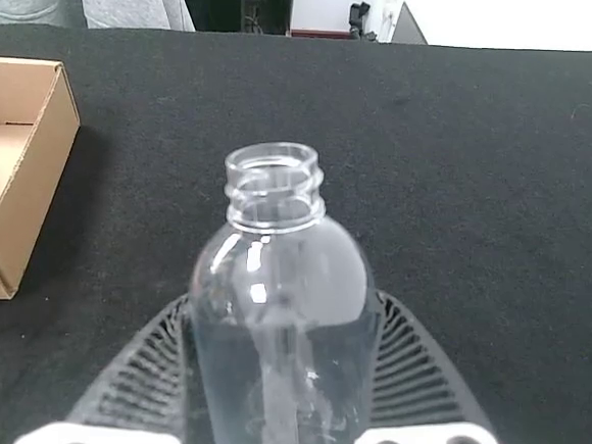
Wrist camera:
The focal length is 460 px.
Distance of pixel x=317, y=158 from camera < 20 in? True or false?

True.

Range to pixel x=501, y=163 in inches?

13.6 in.

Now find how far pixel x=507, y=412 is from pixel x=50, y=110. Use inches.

12.5 in.

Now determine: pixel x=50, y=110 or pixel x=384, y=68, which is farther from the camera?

Pixel x=384, y=68.

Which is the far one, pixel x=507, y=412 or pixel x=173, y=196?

Pixel x=173, y=196.

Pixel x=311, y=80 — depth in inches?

15.8 in.

